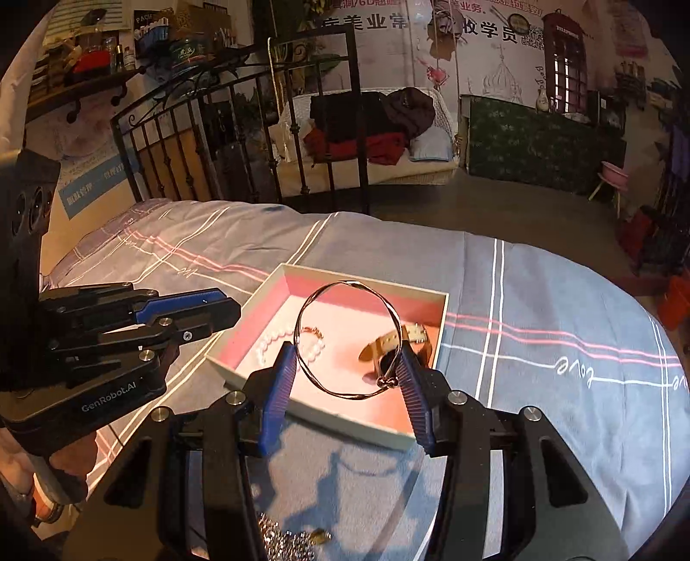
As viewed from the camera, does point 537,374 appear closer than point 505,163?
Yes

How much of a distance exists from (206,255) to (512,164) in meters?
2.441

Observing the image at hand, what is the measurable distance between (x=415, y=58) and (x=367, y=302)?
2.635 metres

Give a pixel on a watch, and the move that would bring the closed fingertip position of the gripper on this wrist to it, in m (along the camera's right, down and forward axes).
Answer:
(388, 345), offset (0.036, 0.019, 0.085)

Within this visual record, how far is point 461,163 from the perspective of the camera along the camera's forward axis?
215.5cm

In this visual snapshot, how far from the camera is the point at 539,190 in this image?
180.3 centimetres

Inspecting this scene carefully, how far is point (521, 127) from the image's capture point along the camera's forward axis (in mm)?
1634

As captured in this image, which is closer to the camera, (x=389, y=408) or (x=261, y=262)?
(x=389, y=408)

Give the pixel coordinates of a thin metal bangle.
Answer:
(311, 302)

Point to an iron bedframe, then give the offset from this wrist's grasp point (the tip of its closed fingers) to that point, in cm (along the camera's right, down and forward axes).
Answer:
(242,143), offset (-41.2, -58.2, 78.4)

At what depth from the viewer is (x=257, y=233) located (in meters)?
0.514

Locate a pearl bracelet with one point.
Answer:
[276, 341]

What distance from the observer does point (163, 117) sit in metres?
0.843

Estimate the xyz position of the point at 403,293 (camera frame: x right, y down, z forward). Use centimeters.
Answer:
(6.2, 1.5, 27.4)

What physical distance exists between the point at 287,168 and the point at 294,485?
144.7 centimetres

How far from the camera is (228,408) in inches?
2.81

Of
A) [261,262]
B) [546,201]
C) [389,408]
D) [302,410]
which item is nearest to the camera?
[302,410]

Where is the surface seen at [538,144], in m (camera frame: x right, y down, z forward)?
(1.725, -1.193, 1.660)

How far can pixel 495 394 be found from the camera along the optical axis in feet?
0.678

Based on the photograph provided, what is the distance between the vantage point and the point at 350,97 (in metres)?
1.420

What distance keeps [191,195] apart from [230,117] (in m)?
0.755
